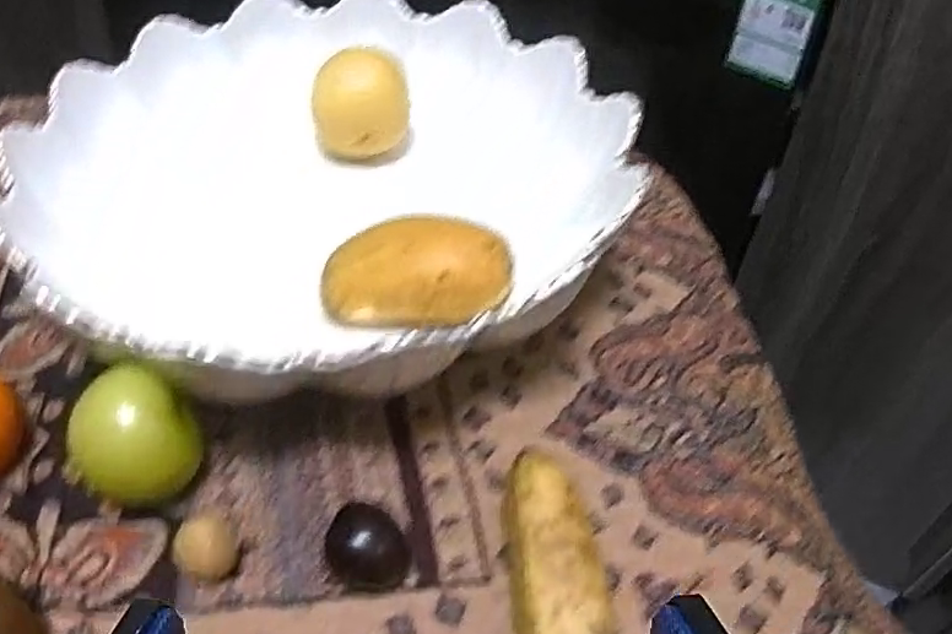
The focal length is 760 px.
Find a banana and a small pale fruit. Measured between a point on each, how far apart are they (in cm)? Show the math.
Banana: at (557, 581), depth ≈ 21.9 cm
Small pale fruit: at (207, 548), depth ≈ 23.3 cm
Difference in the image plane ≈ 10.9 cm
Depth difference = 23.3 - 21.9 = 1.4 cm
Total distance = √(difference in the image plane² + depth difference²) = √(10.9² + 1.4²) = 11.0 cm
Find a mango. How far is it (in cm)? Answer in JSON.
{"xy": [415, 270], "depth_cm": 28.3}
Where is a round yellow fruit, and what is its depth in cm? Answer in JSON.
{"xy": [361, 101], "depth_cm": 35.2}
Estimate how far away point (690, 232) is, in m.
0.365
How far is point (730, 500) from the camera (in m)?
0.264
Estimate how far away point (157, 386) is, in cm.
24.1
